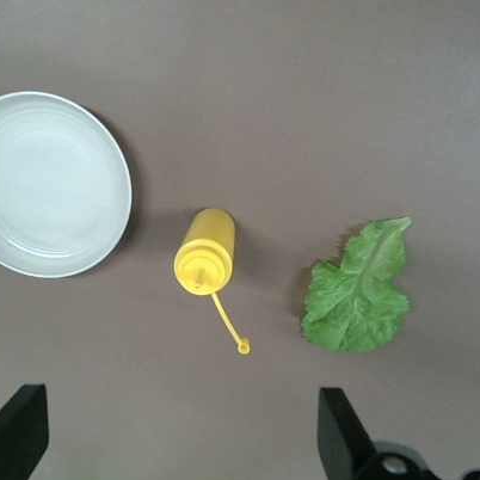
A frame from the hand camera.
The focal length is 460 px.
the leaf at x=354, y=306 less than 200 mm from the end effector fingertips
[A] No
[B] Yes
A
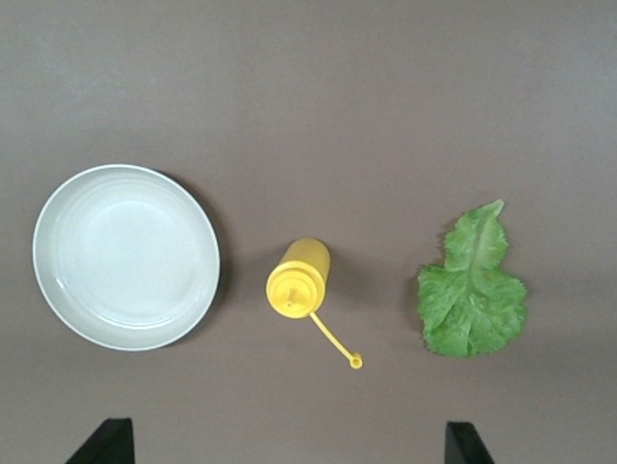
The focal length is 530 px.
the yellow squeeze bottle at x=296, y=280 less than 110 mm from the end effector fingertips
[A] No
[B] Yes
A
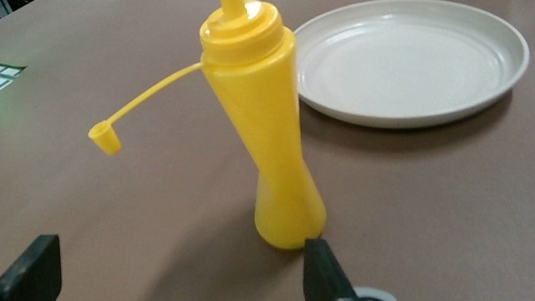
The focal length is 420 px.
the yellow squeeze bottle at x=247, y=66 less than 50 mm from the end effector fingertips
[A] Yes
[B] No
B
